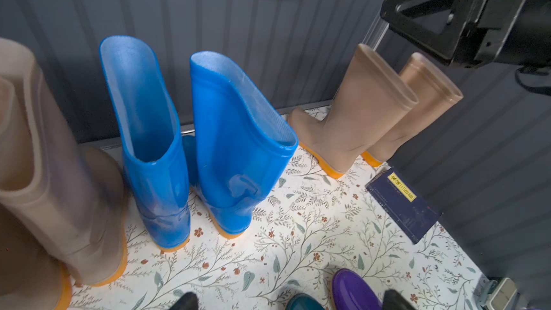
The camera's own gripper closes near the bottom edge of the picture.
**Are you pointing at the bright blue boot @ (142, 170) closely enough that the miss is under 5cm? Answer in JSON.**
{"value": false}

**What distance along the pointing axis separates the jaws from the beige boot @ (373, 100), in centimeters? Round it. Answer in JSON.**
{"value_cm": 38}

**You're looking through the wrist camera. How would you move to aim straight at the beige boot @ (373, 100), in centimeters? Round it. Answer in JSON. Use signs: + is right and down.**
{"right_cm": 17, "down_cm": -2}

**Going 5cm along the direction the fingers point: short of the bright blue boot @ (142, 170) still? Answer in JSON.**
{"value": true}

